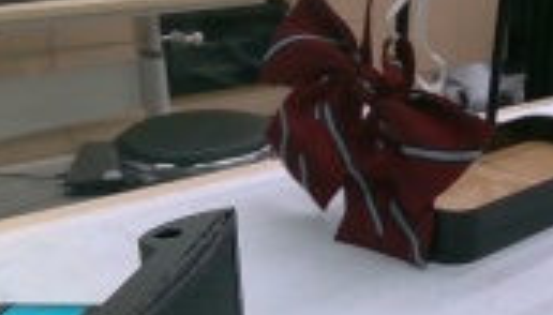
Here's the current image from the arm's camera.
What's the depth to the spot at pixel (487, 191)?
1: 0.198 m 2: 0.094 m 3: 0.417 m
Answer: 3
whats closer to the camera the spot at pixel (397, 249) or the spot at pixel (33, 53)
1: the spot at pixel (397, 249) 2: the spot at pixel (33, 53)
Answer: 1
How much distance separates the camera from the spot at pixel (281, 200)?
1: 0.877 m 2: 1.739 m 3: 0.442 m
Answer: 3
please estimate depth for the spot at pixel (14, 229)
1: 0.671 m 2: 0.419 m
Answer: 2
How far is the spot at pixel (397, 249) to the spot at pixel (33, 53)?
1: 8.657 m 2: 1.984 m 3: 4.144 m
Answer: 2
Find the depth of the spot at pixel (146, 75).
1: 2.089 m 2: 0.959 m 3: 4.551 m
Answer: 1
